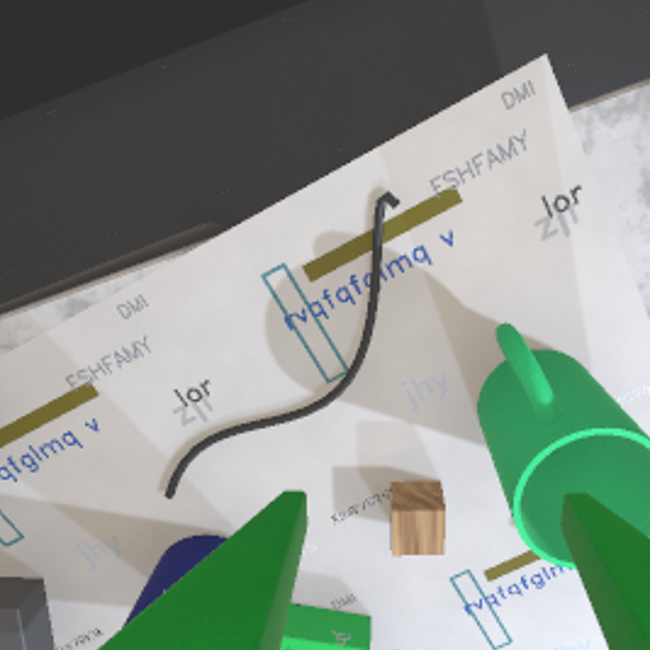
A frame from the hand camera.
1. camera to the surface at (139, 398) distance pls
33.9 cm from the camera.
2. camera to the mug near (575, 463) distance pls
29.9 cm from the camera.
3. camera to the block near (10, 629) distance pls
35.9 cm from the camera.
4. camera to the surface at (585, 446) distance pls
30.2 cm from the camera.
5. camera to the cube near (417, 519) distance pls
30.9 cm from the camera.
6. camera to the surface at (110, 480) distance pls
35.6 cm from the camera.
